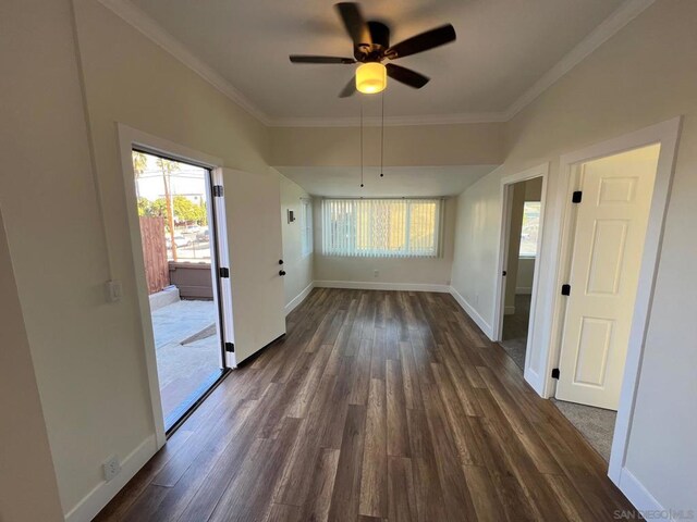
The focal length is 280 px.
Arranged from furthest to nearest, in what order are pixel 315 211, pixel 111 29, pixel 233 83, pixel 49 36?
pixel 315 211 > pixel 233 83 > pixel 111 29 > pixel 49 36

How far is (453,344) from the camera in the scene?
11.4ft

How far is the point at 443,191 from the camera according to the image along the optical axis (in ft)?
17.0

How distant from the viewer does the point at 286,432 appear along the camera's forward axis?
6.64 ft

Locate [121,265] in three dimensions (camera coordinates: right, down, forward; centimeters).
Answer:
(-129, 3, 158)

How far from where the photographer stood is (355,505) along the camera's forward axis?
59.4 inches

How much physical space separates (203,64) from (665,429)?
3653 millimetres

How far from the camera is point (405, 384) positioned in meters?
2.61

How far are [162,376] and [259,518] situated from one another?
190cm

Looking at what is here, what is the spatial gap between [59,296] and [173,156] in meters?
1.16

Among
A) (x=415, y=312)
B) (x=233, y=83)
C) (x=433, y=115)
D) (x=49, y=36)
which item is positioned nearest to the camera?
(x=49, y=36)

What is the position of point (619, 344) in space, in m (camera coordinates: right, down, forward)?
(2.08, 0.64, 2.13)

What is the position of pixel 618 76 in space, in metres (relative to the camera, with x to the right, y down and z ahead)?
(1.60, -1.09, 1.64)

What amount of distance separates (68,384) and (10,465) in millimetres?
719

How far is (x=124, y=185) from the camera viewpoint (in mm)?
1577

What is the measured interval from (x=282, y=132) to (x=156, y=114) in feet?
5.95

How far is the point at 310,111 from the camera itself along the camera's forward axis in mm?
3117

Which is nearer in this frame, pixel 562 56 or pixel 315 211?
pixel 562 56

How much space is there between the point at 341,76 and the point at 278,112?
1.15m

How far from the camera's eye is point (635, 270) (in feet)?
6.68

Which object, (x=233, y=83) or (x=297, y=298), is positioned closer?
(x=233, y=83)

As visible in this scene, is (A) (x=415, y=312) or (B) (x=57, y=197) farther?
(A) (x=415, y=312)

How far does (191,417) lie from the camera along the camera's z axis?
2188 millimetres
